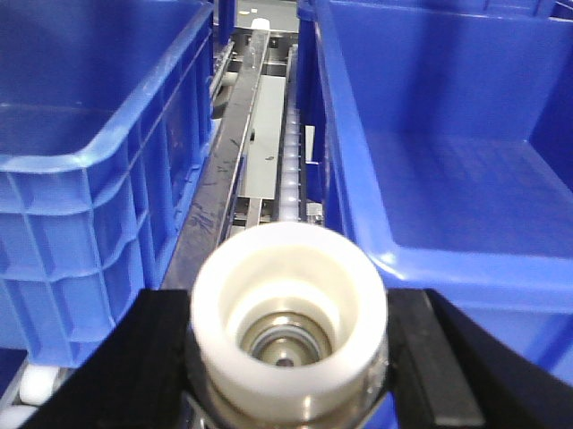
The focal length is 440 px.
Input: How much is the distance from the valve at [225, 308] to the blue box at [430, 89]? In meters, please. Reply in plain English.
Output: Straight-line distance, the valve at [225, 308] to the blue box at [430, 89]: 0.572 meters.
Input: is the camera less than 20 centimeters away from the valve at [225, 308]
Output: yes
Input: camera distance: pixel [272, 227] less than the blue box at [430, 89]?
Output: yes
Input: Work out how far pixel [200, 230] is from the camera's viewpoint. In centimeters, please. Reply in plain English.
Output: Pixel [200, 230] has a depth from the camera of 41.1 centimeters.
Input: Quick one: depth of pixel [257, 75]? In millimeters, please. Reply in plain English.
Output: From where the picture was taken, pixel [257, 75] is about 781 millimeters away.
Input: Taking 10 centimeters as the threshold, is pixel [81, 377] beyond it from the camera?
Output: no
